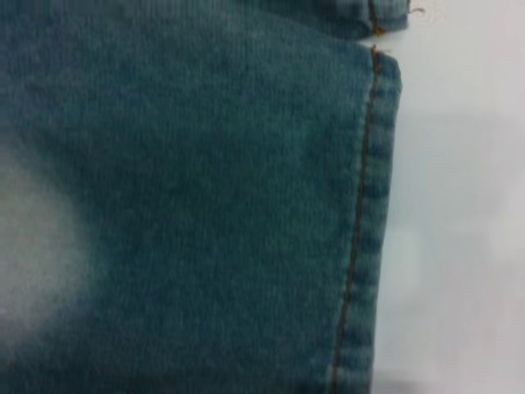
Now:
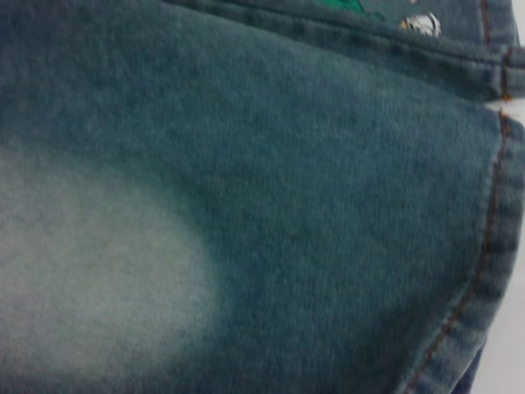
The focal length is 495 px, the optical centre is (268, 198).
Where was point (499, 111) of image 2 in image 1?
[372, 47]
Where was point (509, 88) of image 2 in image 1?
[379, 21]
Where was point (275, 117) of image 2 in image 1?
[144, 65]
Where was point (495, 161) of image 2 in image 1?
[368, 100]
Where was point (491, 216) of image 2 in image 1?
[365, 156]
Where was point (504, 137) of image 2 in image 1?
[376, 75]
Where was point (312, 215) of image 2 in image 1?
[190, 166]
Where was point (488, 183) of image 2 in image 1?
[362, 123]
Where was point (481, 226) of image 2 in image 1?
[357, 167]
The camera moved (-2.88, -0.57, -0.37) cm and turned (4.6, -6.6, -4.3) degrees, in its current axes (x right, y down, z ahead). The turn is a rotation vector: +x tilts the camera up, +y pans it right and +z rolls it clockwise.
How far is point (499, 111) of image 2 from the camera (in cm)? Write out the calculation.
In image 1: (372, 47)
Lens distortion: small
Without the rotation = (372, 47) rotated by (-4.6, 6.6, 4.3) degrees = (440, 96)
Disparity in x = 440 - 499 = -59 px
Pixels from centre = 440 - 268 = 172 px
Depth = (focal length * move right - pixels from centre * move ahead) / disparity = (495 * (-2.88) - 172 * (-0.37)) / (-59) = (-1425.6 - (-63.64)) / (-59) = -1361.96 / (-59) = 23.1 cm
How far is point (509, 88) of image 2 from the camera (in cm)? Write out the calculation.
In image 1: (379, 21)
Lens distortion: small
Without the rotation = (379, 21) rotated by (-4.6, 6.6, 4.3) degrees = (449, 70)
Disparity in x = 449 - 509 = -60 px
Pixels from centre = 449 - 268 = 181 px
Depth = (focal length * move right - pixels from centre * move ahead) / disparity = (495 * (-2.88) - 181 * (-0.37)) / (-60) = (-1425.6 - (-66.97)) / (-60) = -1358.63 / (-60) = 22.6 cm
